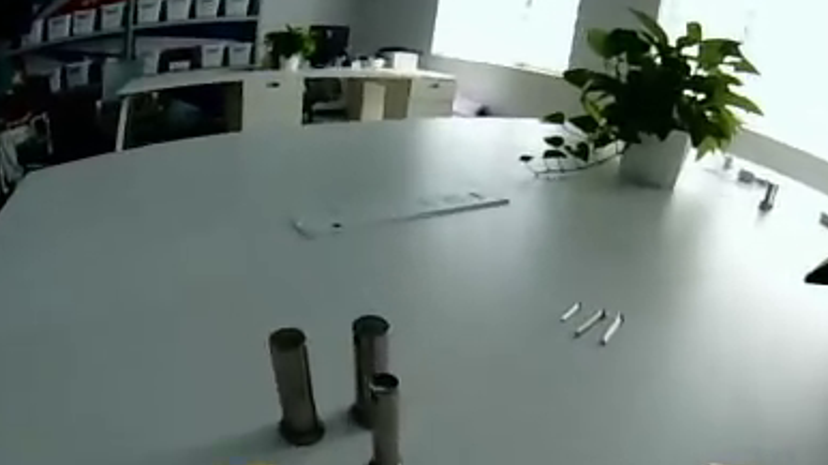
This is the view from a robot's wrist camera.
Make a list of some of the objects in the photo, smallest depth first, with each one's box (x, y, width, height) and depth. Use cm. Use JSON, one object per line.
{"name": "metal cylinder", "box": [350, 315, 40, 114], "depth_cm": 22.0}
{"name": "metal cylinder", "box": [268, 328, 56, 118], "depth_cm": 22.0}
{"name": "potted green plant", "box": [541, 11, 221, 178], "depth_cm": 77.9}
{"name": "white desk", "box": [118, 69, 339, 60], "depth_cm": 248.5}
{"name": "potted green plant", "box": [264, 26, 51, 45], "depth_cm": 276.4}

